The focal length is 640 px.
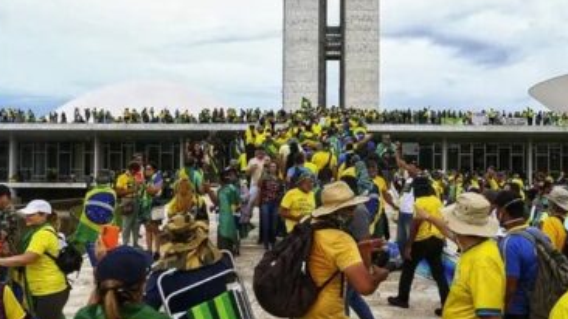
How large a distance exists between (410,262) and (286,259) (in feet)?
12.3

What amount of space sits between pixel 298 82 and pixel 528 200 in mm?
39105

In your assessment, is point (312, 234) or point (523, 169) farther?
point (523, 169)

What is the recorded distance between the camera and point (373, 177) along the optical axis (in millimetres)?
8167

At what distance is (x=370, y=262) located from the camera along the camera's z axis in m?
3.59

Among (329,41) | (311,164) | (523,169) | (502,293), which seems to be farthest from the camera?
(329,41)

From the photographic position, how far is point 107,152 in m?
40.8

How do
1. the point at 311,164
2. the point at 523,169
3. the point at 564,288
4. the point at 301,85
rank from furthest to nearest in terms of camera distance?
1. the point at 301,85
2. the point at 523,169
3. the point at 311,164
4. the point at 564,288

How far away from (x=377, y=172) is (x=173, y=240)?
599 cm

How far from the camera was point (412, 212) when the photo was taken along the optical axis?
24.6ft

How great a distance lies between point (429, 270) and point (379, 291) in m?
1.51

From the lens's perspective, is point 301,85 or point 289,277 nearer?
point 289,277

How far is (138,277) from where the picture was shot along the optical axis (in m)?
2.29

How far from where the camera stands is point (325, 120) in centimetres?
1814

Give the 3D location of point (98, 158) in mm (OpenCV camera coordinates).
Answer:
(-11104, -65, 39628)

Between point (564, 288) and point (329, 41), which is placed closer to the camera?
point (564, 288)

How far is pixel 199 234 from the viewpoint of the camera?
118 inches

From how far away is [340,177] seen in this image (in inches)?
286

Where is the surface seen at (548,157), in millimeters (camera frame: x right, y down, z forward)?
(16354, -138, 37950)

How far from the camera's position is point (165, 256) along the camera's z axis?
3.01 m

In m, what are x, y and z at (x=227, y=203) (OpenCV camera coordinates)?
(-0.73, 0.58, 8.43)

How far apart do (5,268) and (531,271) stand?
11.7 feet

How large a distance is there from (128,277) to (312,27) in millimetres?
48823
